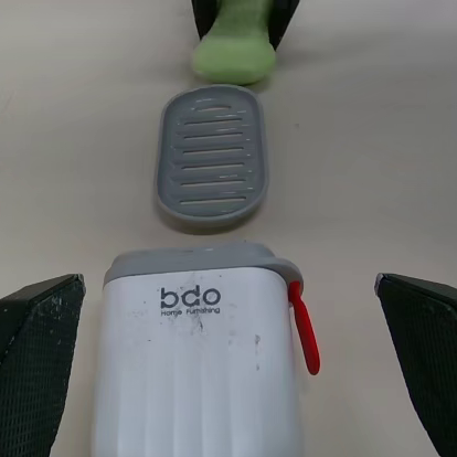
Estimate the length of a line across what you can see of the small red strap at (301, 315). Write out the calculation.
Real size ≈ 3.4 cm
Edge pixels: (293, 281), (316, 373)
Size in pixels = √((316 − 293)² + (373 − 281)²) = 95 px
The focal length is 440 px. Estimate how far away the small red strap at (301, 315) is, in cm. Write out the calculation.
Distance from the camera = focal length × real size ÷ size in pixels = 440 × 3.4 ÷ 95 = 15.7 cm
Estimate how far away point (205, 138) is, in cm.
22.8
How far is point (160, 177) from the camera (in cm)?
21.5
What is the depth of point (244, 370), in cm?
12.5
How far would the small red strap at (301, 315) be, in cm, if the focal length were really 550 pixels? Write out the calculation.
Distance from the camera = focal length × real size ÷ size in pixels = 550 × 3.4 ÷ 95 = 19.7 cm
